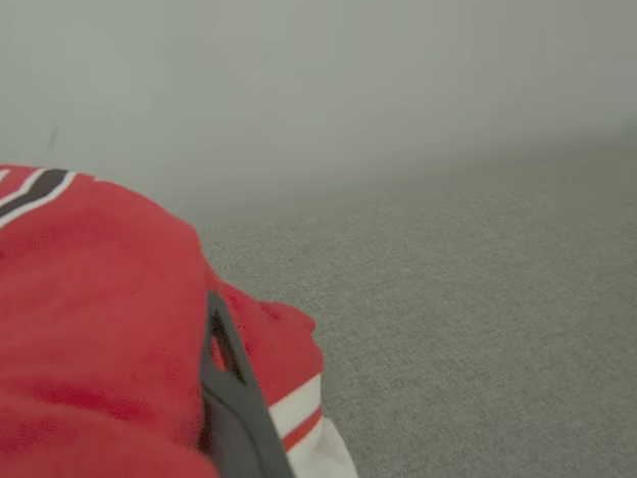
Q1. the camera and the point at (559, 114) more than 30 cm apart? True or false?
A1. true

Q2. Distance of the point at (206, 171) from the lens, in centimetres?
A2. 41.2 cm

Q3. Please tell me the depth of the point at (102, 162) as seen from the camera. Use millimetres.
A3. 359 mm

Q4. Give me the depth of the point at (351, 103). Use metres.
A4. 0.438 m

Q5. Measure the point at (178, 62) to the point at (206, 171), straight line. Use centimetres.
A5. 9.7 cm

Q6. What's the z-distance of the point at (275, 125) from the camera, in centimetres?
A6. 41.6 cm

